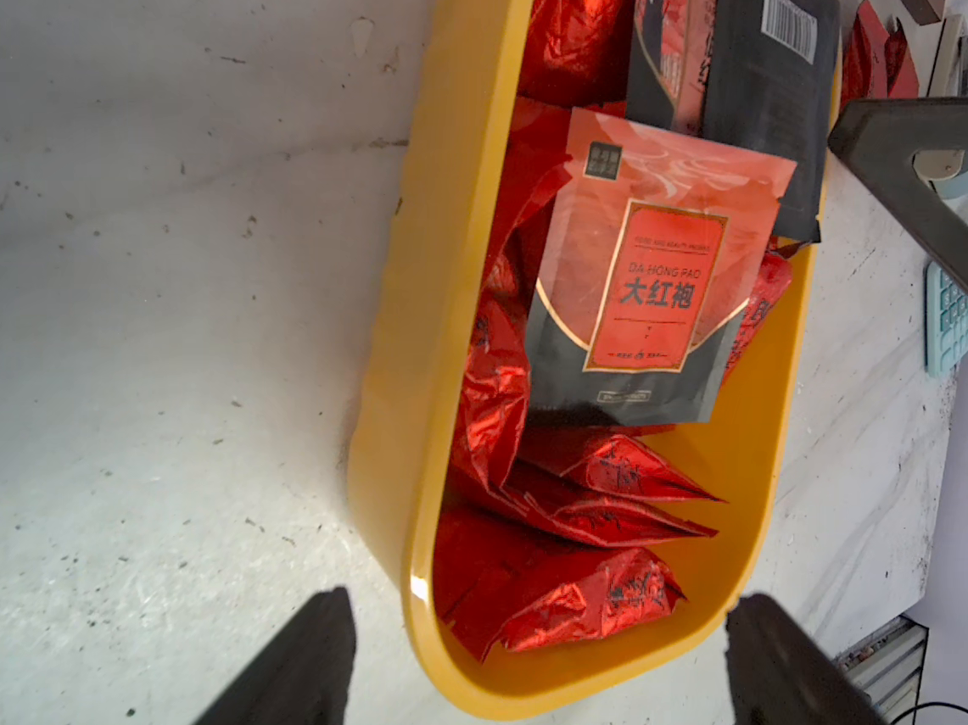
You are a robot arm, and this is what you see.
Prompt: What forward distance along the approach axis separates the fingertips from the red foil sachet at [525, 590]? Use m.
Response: 0.043 m

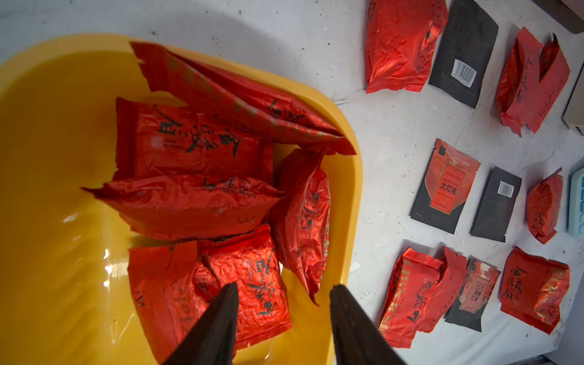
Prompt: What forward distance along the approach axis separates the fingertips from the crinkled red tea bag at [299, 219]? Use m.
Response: 0.041 m

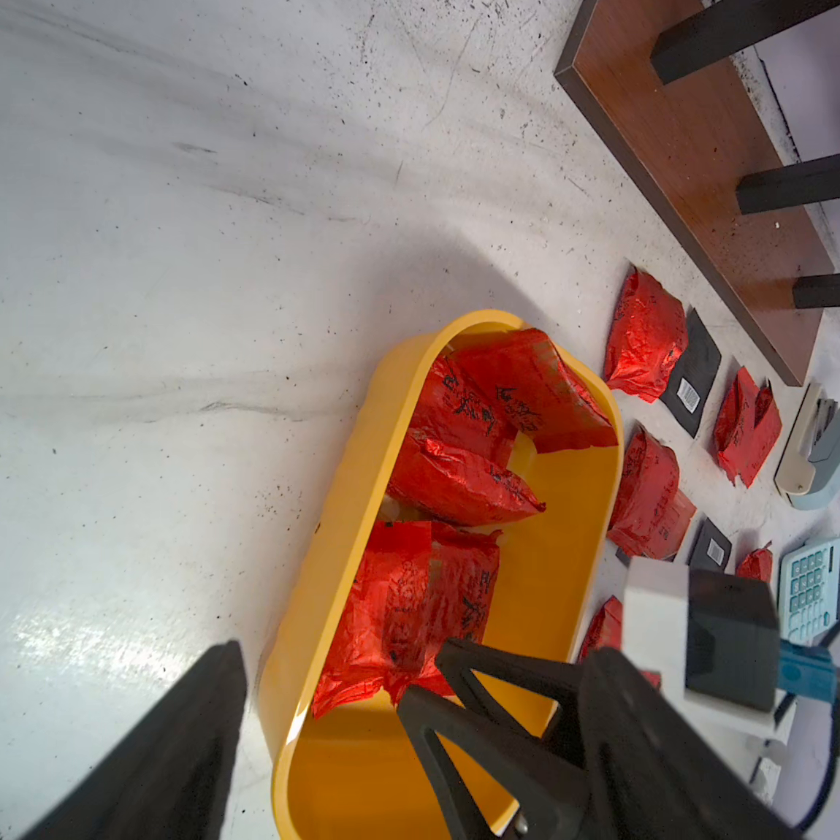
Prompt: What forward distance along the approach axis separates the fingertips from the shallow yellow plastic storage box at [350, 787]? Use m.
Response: 0.078 m

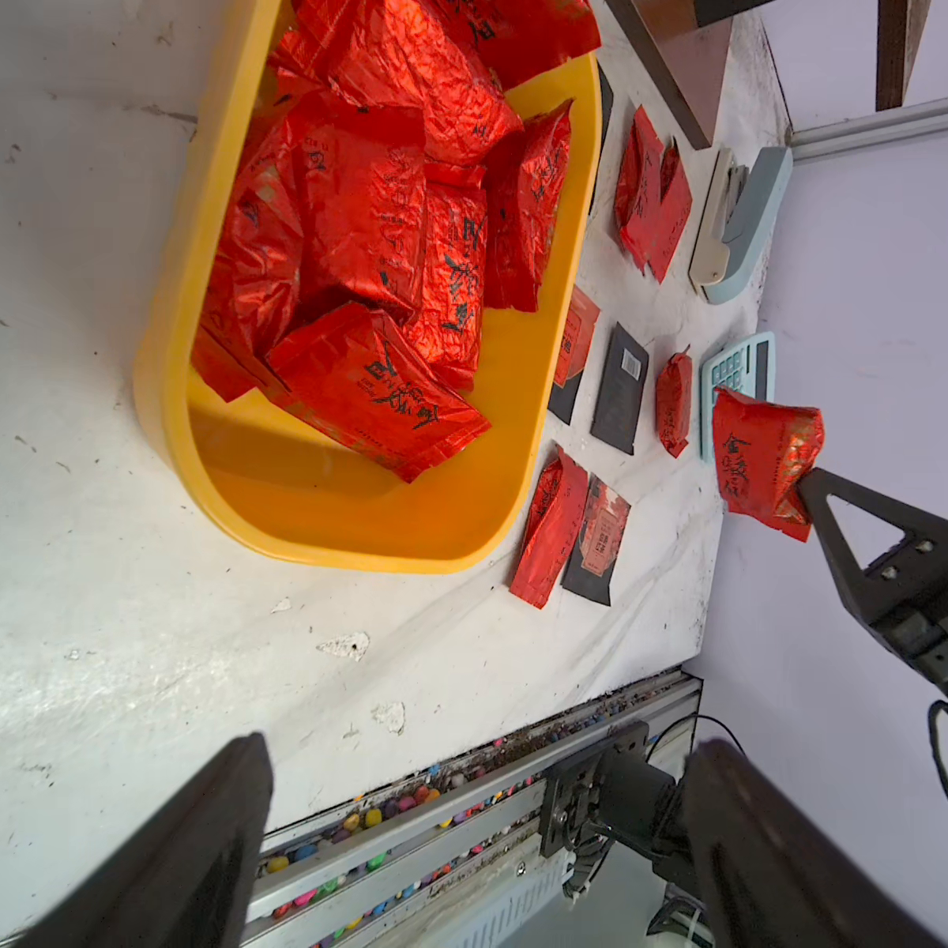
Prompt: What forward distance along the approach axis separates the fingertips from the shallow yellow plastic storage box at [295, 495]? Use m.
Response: 0.134 m

